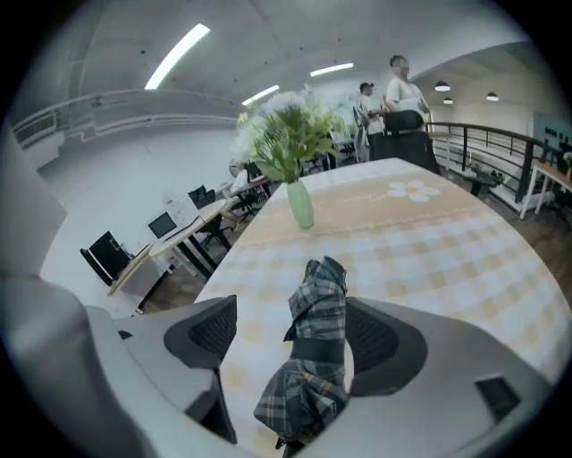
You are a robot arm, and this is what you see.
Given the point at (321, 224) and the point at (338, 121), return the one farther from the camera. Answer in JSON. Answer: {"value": "point at (321, 224)"}
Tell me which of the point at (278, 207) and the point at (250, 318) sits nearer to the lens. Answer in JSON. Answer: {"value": "point at (250, 318)"}
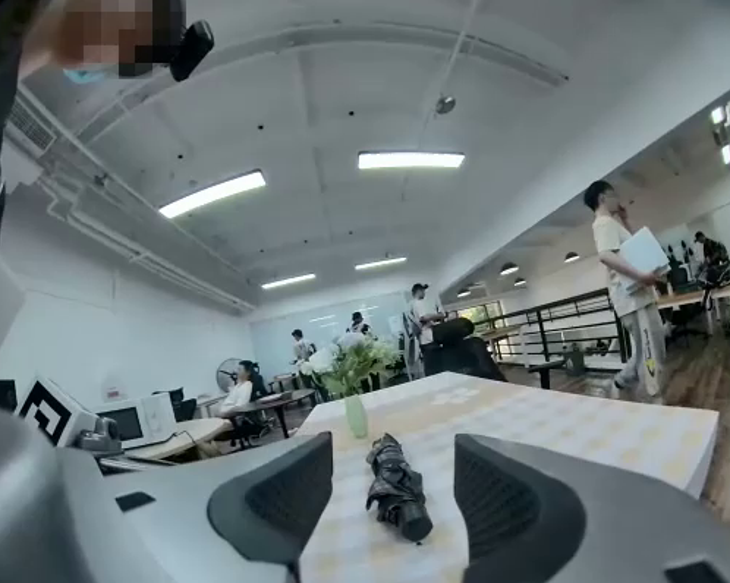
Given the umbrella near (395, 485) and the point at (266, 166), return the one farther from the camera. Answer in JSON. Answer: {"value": "point at (266, 166)"}
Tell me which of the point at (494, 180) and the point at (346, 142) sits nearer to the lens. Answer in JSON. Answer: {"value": "point at (346, 142)"}
